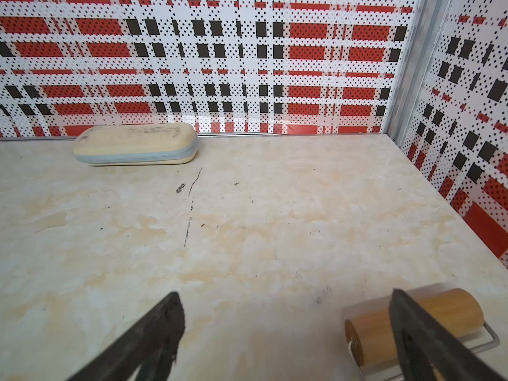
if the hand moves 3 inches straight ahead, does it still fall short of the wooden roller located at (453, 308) Nope.
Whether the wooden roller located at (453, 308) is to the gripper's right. Yep.
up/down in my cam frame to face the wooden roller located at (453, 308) down
